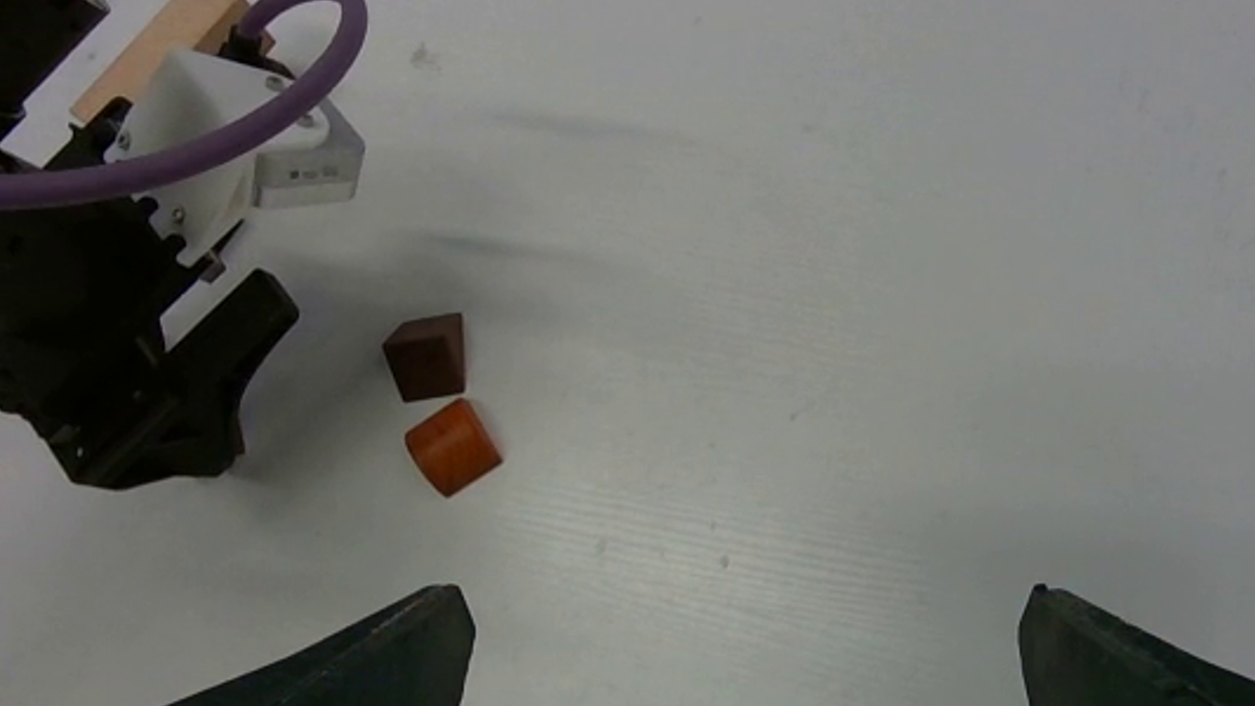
In this image, the depth of the brown cube at pixel [425, 351] is roughly 40.2 centimeters.
The scene depth at the light tan wooden block at pixel [194, 22] is 41.4 centimeters.
A gripper closing on the brown cube at pixel [425, 351] needs an opening of about 3.2 centimeters.
